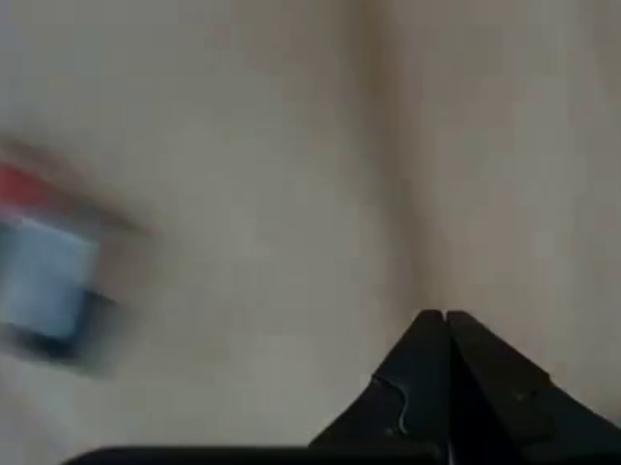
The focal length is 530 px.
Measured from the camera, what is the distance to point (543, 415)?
0.059 meters

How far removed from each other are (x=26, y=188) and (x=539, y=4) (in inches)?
5.40

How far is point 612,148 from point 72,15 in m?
0.140

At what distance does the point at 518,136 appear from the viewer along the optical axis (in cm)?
13.8

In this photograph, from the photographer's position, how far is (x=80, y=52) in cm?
12.9

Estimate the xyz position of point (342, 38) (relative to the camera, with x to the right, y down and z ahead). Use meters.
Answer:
(0.008, -0.046, 0.126)

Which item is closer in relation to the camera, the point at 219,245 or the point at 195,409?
the point at 219,245

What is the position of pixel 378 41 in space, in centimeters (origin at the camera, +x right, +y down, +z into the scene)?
(1.7, -4.6, 12.6)

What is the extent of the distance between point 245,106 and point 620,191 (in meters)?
0.111

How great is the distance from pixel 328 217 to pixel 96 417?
0.370 feet

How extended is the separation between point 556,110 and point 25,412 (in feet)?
0.643

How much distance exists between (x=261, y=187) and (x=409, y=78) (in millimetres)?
49

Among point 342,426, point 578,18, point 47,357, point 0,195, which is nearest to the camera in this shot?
point 342,426

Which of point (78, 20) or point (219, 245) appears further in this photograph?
point (219, 245)

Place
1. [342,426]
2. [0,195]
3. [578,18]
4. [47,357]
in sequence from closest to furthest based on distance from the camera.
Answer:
[342,426]
[578,18]
[0,195]
[47,357]

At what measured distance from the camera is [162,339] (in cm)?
17.6

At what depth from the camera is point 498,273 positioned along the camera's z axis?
6.39 inches

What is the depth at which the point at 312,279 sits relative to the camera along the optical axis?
16.3cm

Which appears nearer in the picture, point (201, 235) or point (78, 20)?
point (78, 20)

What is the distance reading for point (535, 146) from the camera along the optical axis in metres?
0.139

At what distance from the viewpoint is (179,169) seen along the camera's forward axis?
14.4cm

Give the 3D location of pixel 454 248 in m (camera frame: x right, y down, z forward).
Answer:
(0.045, 0.005, 0.158)

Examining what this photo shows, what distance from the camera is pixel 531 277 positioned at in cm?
16.3
